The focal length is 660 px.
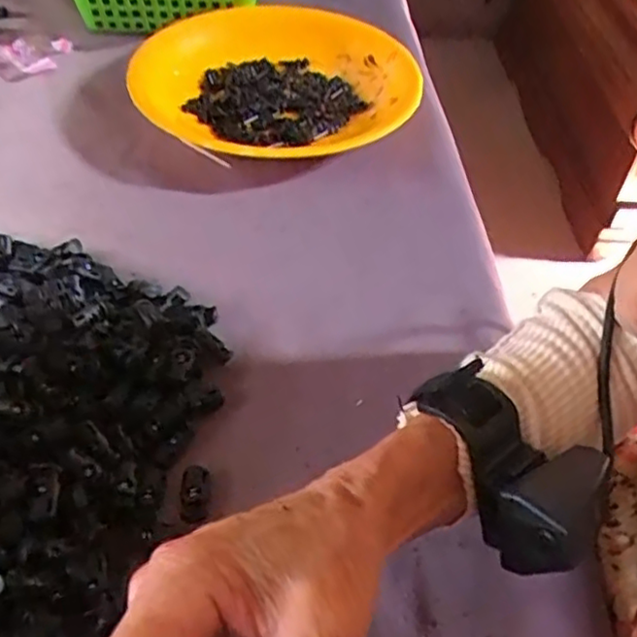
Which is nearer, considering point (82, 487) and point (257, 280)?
point (82, 487)

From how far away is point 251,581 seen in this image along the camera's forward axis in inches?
7.46

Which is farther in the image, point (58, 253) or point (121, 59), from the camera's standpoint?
point (121, 59)

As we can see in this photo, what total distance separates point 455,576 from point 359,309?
19.1 centimetres

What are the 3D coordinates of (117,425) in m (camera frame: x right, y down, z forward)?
(-0.106, 0.056, 0.348)

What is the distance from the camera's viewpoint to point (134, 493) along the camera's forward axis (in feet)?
1.088

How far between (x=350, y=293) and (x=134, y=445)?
0.188m

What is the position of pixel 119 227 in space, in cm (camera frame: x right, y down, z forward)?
(-14.5, -6.7, 48.5)

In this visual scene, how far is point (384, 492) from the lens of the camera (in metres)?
0.241

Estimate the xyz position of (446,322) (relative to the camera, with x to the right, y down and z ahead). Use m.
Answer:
(0.085, 0.003, 0.441)

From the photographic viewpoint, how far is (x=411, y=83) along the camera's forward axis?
22.32 inches

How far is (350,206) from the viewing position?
53.0cm

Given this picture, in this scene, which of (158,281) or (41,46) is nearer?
(158,281)

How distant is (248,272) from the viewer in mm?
462

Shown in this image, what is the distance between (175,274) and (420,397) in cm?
21.8

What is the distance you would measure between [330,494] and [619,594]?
0.562 ft

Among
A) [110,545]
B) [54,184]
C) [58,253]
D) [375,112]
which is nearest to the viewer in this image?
[110,545]

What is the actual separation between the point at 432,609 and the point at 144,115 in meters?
0.435

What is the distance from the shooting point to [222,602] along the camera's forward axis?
183 millimetres

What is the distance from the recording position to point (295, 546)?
0.661 ft

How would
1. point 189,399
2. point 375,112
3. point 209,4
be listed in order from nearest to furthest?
point 189,399
point 375,112
point 209,4

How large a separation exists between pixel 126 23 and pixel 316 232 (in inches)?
14.13

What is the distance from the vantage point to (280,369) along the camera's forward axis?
0.405m
